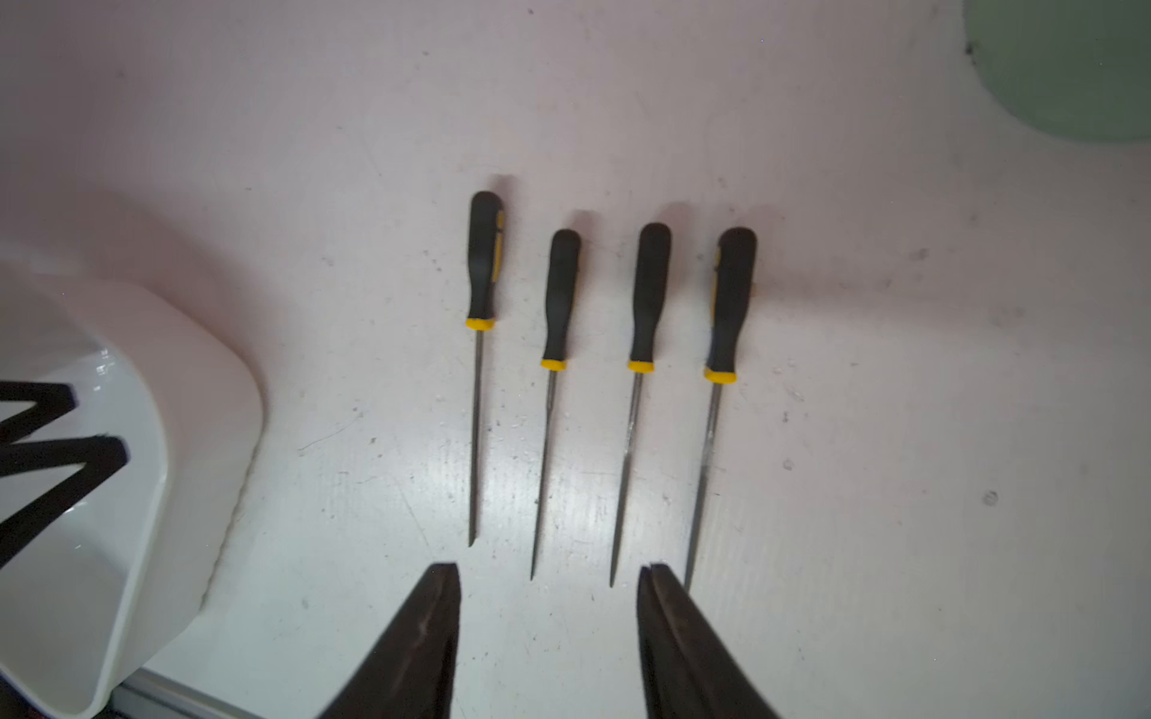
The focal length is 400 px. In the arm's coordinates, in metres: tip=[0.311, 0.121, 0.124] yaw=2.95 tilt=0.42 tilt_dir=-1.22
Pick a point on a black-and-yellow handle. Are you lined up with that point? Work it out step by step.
Black-and-yellow handle: pixel (737, 241)
Spot straight below the gripper: (609, 438)
Gap right in the image ≈ 0.053 m
Gap up in the image ≈ 0.088 m
Image right, in the arm's axes = (cos(yaw), sin(yaw)) = (cos(2.95), sin(2.95)) = (-0.982, 0.190)
Image up, in the arm's axes = (-sin(yaw), cos(yaw)) = (-0.190, -0.982)
Move = gap right × image right + gap up × image up = 0.053 × (-0.982, 0.190) + 0.088 × (-0.190, -0.982) = (-0.069, -0.076) m
Target = tip + move = (0.311, 0.121) + (-0.069, -0.076) = (0.242, 0.045) m
Length of the move = √((-0.069)² + (-0.076)²) = 0.103 m
Lined up (within 0.02 m)? 0.103 ≥ 0.02, so no
